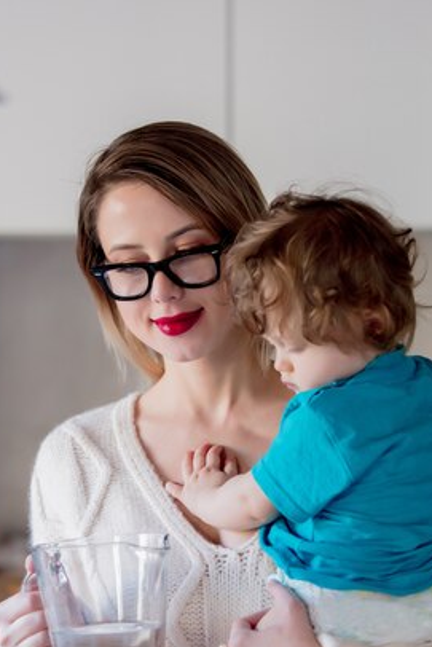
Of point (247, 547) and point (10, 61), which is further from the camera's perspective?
point (10, 61)

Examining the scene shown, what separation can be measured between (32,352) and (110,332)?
5.22 ft

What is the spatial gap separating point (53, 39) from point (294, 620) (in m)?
1.73

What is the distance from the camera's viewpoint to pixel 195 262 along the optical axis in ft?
4.68

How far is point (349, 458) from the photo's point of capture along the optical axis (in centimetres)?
127

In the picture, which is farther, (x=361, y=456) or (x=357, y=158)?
(x=357, y=158)

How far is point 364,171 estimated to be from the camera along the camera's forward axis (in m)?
2.90

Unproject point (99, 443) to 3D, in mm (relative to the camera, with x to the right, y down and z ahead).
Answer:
(-111, 115, 1547)

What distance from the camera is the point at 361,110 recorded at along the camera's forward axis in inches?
114

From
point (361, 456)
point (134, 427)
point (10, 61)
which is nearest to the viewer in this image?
point (361, 456)

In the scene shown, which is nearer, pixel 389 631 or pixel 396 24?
pixel 389 631

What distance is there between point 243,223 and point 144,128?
0.43 feet

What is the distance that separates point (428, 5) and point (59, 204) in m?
0.75

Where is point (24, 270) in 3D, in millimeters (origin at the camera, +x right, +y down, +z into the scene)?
(-376, -105, 3193)

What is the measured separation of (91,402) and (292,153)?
67cm

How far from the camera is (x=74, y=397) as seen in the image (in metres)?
3.20

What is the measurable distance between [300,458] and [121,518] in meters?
0.27

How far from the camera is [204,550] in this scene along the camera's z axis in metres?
1.45

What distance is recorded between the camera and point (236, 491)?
1332mm

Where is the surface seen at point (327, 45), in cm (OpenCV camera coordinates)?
(20, -49, 289)

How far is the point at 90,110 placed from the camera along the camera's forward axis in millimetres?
2832

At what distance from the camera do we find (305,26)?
9.47 ft

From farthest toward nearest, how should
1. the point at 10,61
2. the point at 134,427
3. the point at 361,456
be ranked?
the point at 10,61 → the point at 134,427 → the point at 361,456
